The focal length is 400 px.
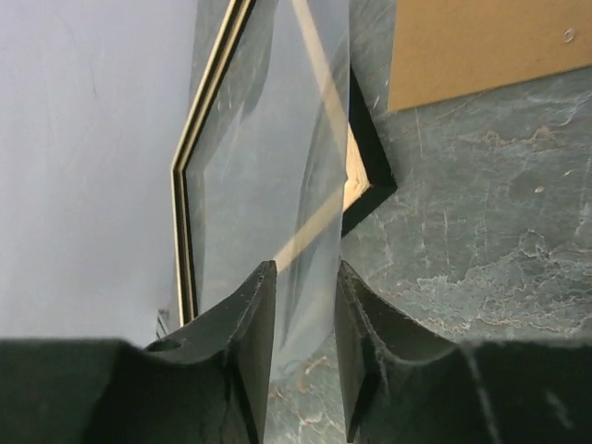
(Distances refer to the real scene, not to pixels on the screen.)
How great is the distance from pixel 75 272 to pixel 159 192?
206 mm

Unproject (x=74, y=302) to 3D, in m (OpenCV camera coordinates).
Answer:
(-0.403, 0.146, 0.737)

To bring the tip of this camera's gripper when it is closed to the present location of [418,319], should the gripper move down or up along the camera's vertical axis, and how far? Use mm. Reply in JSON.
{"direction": "down", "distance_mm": 34}

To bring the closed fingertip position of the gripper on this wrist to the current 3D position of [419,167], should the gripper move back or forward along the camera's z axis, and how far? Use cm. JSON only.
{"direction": "forward", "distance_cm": 6.5}

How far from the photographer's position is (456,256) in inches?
7.45

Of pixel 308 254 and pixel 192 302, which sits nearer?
pixel 308 254

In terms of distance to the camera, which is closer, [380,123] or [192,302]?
[380,123]

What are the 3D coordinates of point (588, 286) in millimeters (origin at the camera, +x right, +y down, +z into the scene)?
(105, 23, 138)

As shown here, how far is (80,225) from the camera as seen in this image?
28.44 inches

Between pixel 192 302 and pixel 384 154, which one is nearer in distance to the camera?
pixel 384 154

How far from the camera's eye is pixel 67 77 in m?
0.68

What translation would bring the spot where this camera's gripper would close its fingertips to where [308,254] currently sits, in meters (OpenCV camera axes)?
(0.007, 0.007, 0.152)

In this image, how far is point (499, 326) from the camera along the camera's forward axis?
16.8cm

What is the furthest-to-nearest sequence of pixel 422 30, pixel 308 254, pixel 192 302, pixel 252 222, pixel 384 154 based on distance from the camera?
1. pixel 192 302
2. pixel 252 222
3. pixel 308 254
4. pixel 384 154
5. pixel 422 30

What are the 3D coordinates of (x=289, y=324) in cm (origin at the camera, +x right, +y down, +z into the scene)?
(-0.5, 8.4, 32.7)

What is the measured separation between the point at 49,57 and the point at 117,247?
0.34 m

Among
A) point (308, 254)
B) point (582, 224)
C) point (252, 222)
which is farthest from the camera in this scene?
point (252, 222)

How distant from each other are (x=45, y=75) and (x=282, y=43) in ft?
1.64

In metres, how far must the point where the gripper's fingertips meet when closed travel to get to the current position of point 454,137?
0.11

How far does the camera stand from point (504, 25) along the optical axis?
169 millimetres

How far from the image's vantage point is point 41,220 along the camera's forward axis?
0.69m

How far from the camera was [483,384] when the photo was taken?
1.24 inches

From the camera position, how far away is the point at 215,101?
0.56 metres

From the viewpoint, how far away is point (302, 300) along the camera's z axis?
31.1 centimetres

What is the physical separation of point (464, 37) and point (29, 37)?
28.19 inches

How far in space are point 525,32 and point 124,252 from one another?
747 millimetres
